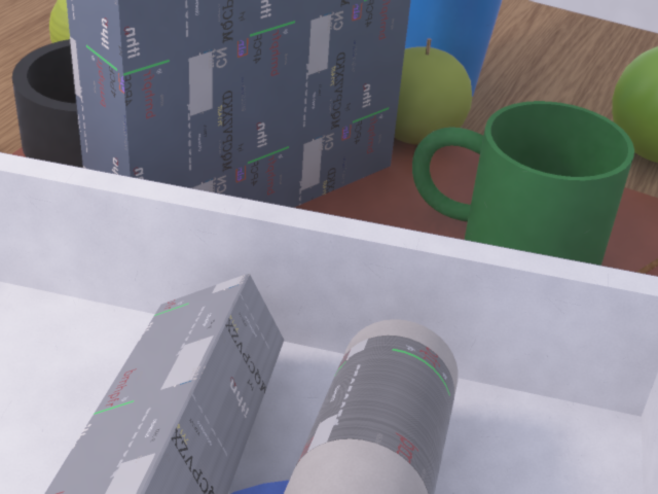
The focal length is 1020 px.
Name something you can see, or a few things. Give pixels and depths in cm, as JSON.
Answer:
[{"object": "mug", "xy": [529, 195], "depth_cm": 50.6}]

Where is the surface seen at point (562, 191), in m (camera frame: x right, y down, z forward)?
(0.115, -0.027, 0.500)

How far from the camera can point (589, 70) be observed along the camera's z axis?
764mm

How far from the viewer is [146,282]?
502mm

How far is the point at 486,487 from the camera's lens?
1.449 feet

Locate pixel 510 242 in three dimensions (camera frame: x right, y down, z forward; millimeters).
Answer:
(94, -2, 528)

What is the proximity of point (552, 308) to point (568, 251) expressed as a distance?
77 mm

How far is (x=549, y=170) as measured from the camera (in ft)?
1.90

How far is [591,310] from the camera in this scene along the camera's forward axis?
450 mm

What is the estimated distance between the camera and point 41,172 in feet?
1.58

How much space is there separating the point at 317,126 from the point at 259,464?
0.21 metres

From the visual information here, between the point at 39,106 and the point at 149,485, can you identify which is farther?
the point at 39,106

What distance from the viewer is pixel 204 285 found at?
0.49 metres

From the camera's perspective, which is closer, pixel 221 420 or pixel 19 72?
pixel 221 420

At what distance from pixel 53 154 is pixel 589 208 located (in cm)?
30.8

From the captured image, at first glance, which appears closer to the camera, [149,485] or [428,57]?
[149,485]

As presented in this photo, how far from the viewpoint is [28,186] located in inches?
18.98

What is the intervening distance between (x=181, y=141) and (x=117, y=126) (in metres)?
0.04
